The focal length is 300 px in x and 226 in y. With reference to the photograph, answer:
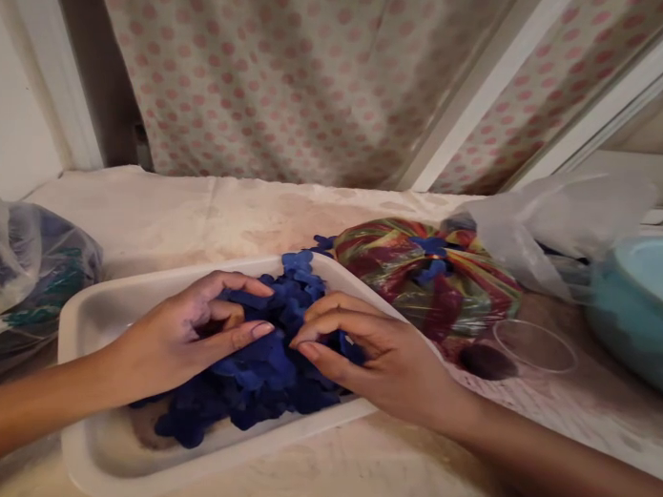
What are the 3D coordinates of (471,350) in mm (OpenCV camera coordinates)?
(137, 143, 364)

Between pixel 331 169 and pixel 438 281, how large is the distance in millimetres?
656

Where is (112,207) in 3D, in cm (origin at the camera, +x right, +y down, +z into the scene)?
(-37.8, -10.2, 45.0)

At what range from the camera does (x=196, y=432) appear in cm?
19.6

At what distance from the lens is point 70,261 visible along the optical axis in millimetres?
221

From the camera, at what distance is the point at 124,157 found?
27.20 inches

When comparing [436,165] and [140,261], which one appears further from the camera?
[436,165]

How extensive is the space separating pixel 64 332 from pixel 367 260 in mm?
315

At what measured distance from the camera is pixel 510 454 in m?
0.202

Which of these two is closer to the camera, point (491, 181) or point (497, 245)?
point (497, 245)

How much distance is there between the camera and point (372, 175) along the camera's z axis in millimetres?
945

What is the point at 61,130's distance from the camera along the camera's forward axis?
503mm

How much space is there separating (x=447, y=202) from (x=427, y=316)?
0.514 meters

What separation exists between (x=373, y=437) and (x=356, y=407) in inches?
3.07

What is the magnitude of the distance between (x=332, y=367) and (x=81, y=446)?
15.9cm

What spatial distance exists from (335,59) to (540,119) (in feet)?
1.742

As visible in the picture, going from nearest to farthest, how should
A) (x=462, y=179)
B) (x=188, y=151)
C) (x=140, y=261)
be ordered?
(x=140, y=261), (x=188, y=151), (x=462, y=179)

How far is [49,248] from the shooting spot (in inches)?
8.97

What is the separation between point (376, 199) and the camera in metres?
0.743

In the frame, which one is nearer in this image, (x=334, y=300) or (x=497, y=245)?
(x=334, y=300)

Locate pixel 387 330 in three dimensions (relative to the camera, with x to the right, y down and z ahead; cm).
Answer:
(3.1, 6.4, 18.9)

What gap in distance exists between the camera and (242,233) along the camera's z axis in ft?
1.586

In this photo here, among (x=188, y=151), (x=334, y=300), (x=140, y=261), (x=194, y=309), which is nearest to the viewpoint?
(x=194, y=309)
